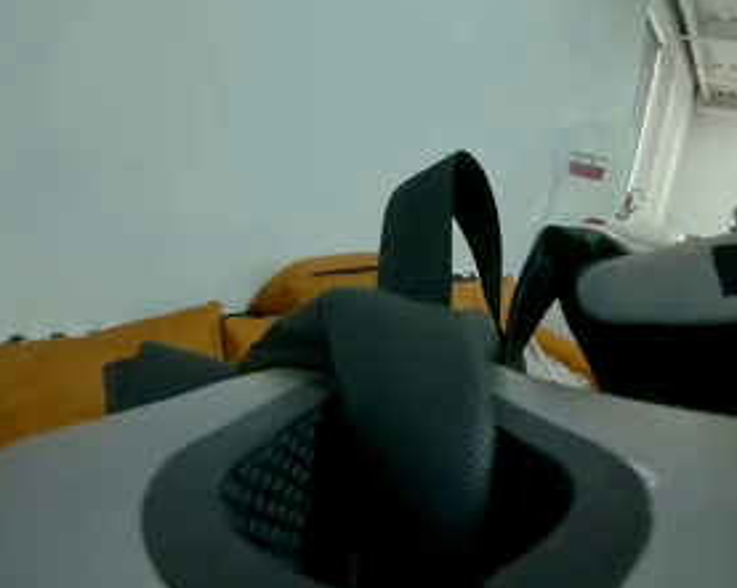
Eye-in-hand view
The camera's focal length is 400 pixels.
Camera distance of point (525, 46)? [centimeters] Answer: 117.2 cm from the camera.
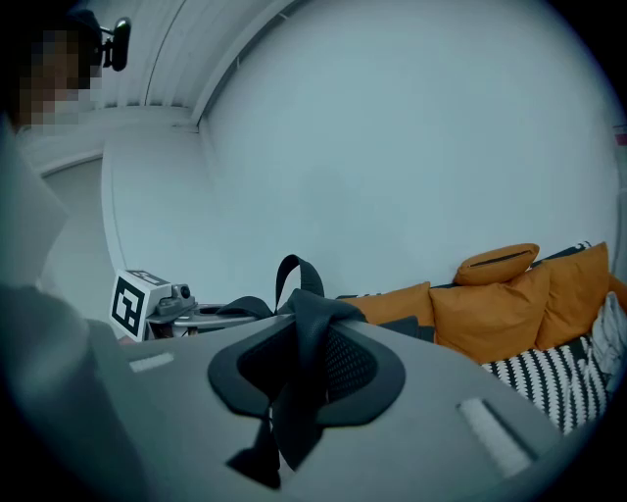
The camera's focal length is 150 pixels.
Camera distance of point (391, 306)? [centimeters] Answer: 58.7 cm from the camera.
